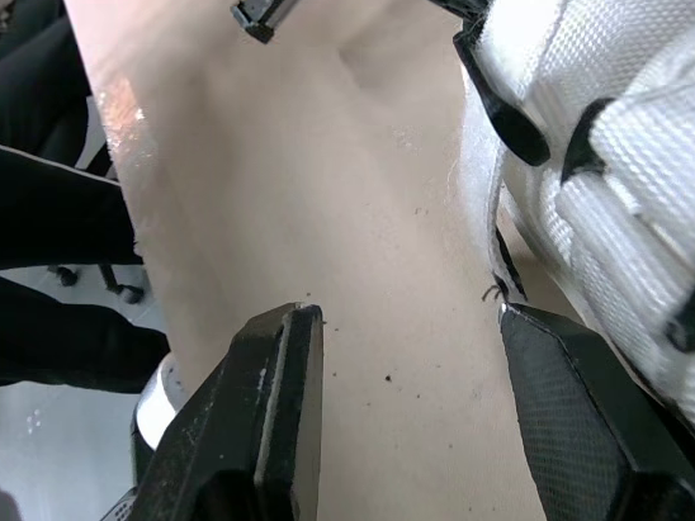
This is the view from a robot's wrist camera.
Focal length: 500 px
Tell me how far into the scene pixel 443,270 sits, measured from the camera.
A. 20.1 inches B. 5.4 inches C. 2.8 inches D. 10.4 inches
B
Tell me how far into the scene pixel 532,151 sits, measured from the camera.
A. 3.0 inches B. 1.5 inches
A
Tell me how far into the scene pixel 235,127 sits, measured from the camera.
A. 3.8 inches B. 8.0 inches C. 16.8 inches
B
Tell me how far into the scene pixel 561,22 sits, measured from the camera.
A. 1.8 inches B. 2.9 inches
B
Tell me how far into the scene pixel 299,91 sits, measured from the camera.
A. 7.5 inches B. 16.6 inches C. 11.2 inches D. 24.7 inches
A
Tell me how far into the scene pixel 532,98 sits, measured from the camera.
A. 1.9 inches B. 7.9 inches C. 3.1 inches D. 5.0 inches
C
